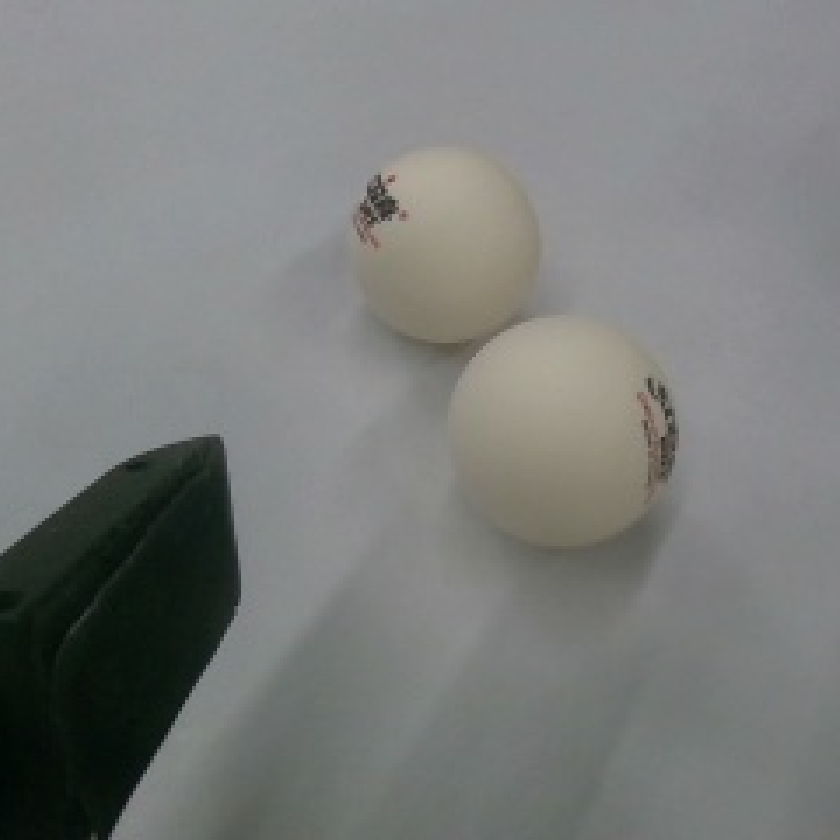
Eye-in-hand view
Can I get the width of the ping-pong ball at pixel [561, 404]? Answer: Probably around 3.7 cm.
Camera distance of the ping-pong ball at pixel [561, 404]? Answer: Its depth is about 11.7 cm.
